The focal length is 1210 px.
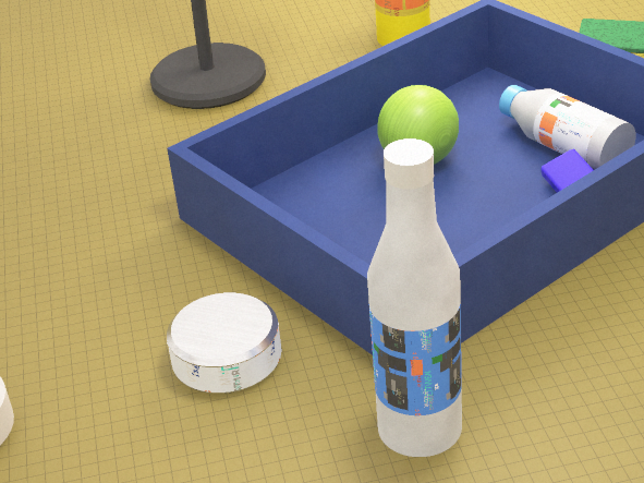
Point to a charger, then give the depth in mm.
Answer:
(564, 170), 1072 mm

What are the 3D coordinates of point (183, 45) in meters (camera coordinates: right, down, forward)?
(-0.157, -0.223, 1.377)

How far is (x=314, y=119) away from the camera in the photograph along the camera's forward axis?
1140mm

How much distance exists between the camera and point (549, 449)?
83.6 cm

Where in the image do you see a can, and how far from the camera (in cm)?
[223,342], 90.1 cm

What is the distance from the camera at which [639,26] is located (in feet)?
4.091

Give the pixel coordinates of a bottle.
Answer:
(568, 124)

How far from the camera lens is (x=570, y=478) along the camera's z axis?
814mm

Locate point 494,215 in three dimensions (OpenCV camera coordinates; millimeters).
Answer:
(151, -23, 1059)

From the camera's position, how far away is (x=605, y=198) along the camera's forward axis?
38.65 inches

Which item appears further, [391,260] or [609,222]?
[609,222]

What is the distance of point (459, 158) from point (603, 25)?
249 mm

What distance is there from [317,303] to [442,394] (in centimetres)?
18.1

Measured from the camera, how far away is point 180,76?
1.279 metres

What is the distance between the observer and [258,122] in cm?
109.5

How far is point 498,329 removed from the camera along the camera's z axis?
37.06 inches

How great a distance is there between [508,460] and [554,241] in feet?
0.672

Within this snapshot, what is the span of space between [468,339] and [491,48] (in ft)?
1.411
